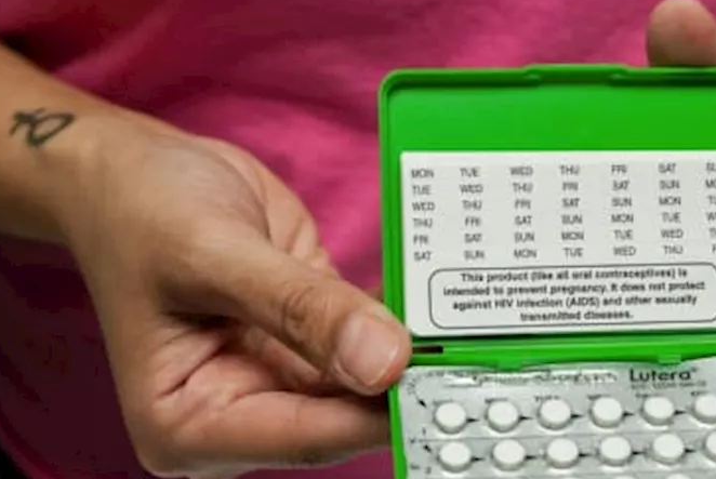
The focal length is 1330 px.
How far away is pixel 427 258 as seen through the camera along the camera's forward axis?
33 centimetres

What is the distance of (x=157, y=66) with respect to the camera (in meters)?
0.42

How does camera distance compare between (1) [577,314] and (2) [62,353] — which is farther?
(2) [62,353]

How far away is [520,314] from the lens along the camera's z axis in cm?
33

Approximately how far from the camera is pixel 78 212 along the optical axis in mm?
388

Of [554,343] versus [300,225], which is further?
[300,225]

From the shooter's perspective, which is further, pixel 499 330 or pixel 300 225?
pixel 300 225

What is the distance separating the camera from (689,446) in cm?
31

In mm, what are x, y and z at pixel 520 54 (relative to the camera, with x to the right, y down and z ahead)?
(49, -56, 404)

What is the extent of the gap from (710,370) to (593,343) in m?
0.03

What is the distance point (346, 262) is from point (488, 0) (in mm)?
92

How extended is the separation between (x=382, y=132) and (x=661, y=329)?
0.28ft

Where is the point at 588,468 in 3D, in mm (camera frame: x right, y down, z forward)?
(55, 54, 310)

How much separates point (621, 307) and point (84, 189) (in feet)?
0.52

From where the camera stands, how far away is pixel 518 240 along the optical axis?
0.33m

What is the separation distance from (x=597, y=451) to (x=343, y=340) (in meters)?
0.07

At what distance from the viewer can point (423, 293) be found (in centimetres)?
33

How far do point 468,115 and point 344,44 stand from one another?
78mm

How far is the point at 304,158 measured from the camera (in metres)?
0.42

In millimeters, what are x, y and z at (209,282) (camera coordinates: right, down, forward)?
(-37, 11, 331)

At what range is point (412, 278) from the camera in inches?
12.8
